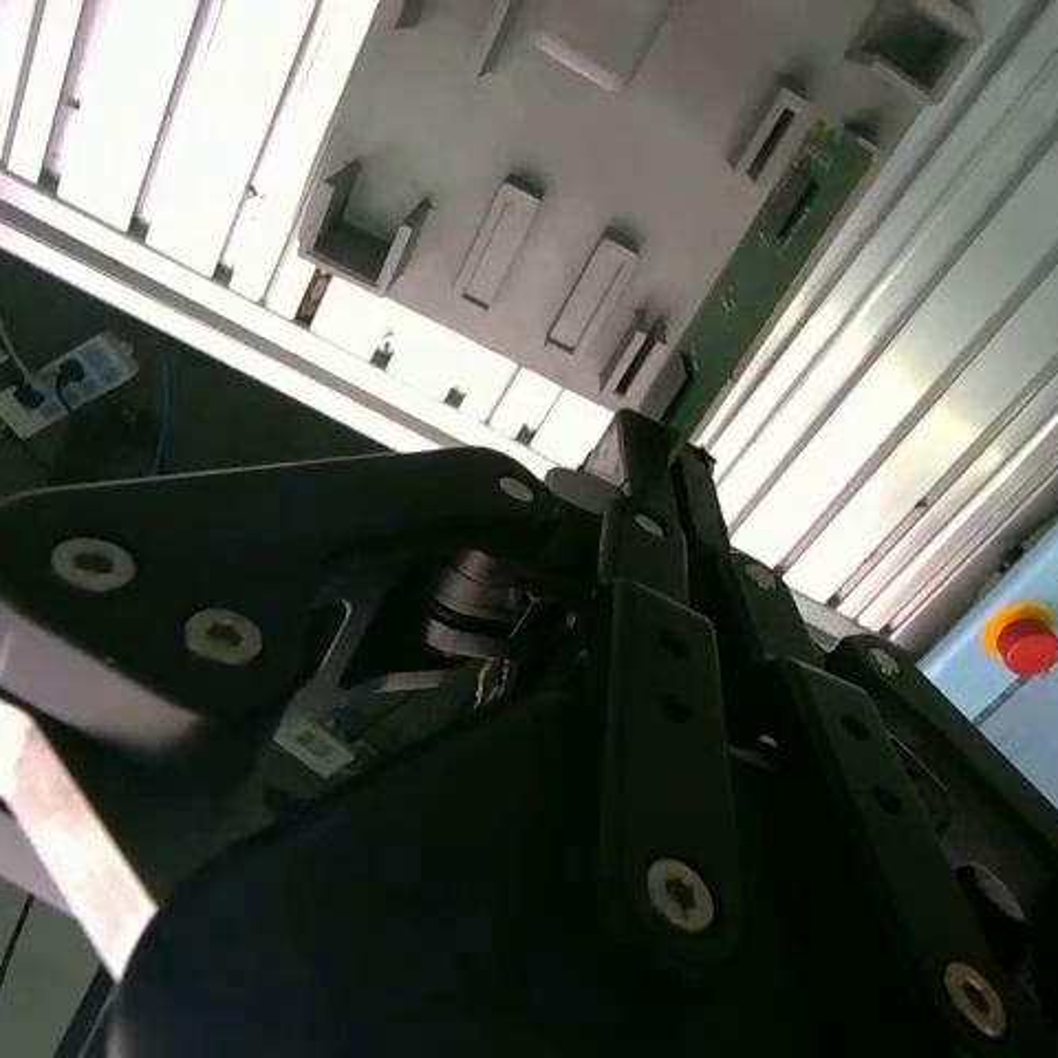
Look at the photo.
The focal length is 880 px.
3D dist the grey plastic tray at pixel (552, 133) to the red button at pixel (1028, 642) (metres): 0.33
the red button depth value (metres): 0.43
